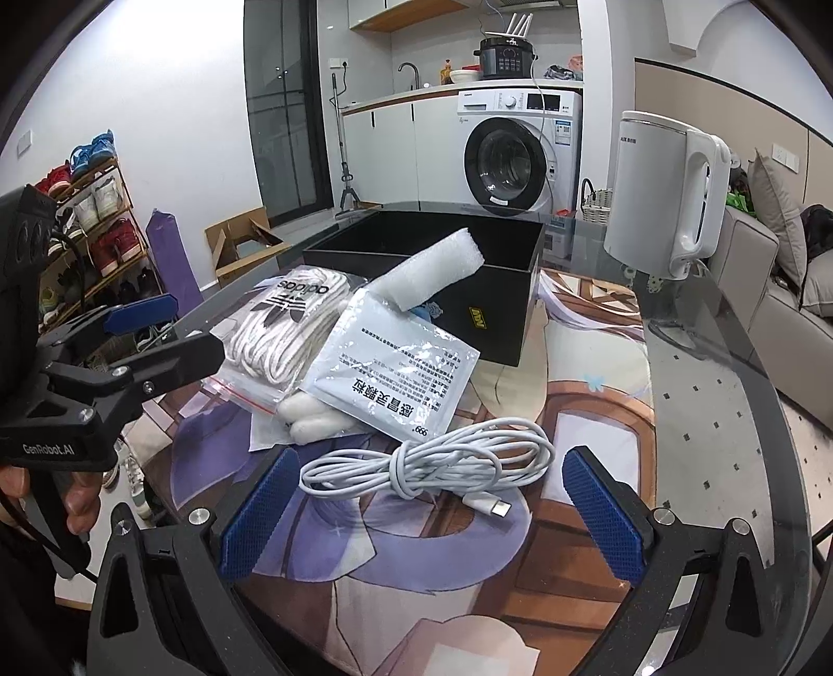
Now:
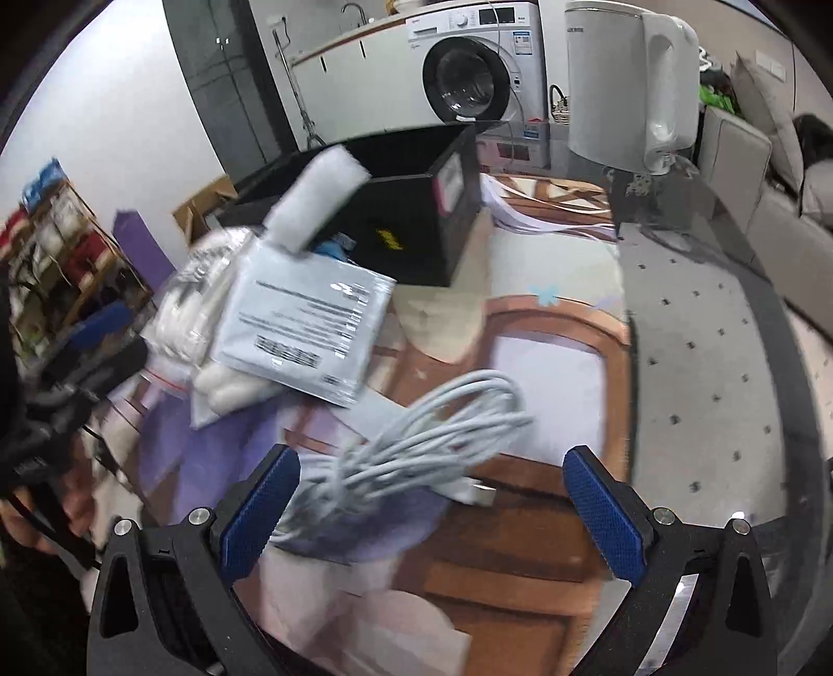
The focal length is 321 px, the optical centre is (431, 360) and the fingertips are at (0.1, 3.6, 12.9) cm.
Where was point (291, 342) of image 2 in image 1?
[388, 391]
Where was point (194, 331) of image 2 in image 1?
[285, 357]
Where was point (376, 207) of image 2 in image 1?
[470, 287]
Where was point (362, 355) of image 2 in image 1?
[448, 414]
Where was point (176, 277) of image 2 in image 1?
[262, 299]
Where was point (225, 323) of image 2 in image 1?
[322, 358]
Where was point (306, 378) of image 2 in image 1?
[398, 425]
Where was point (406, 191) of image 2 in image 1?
[503, 279]
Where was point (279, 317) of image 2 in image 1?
[380, 365]
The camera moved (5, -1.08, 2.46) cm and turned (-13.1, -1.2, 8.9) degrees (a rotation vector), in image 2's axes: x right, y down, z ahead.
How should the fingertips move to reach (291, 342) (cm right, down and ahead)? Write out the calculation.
Same point in image 1: (388, 391)
Lens distortion: too large to triangulate
Depth: about 14.9 cm
Right of the camera: about -7.0 cm
Down from the camera: about -0.9 cm
Offset = (right, down, depth) - fingertips = (-7.0, -0.9, 14.9) - (0.1, 3.6, 12.9) = (-7.1, -4.5, 2.0) cm
Is that point where the fingertips would close? no
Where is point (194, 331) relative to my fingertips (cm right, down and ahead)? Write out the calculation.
Same point in image 1: (285, 357)
Lens distortion: too large to triangulate
Depth: about 13.8 cm
Right of the camera: about -12.9 cm
Down from the camera: about -1.6 cm
Offset = (right, down, depth) - fingertips = (-12.9, -1.6, 13.8) - (0.1, 3.6, 12.9) = (-13.0, -5.2, 0.9) cm
Is that point where the fingertips would close? no
